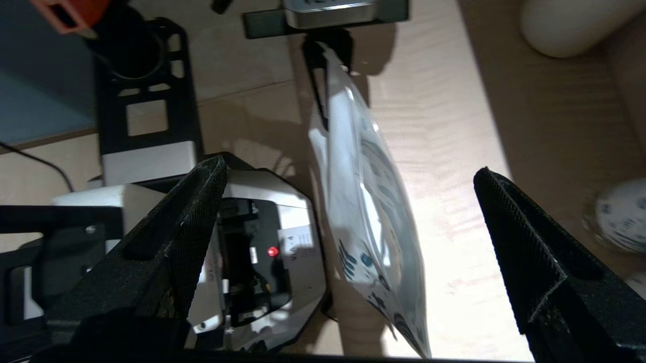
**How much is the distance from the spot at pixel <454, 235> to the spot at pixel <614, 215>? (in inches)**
5.4 inches.

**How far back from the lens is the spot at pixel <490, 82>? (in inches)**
14.5 inches.

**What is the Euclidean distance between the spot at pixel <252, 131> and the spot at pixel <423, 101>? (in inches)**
33.8 inches.

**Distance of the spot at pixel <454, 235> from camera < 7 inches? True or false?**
False.

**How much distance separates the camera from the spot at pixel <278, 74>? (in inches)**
46.5 inches.

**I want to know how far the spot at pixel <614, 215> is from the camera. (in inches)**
11.6 inches.

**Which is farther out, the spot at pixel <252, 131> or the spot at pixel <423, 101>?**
The spot at pixel <252, 131>.

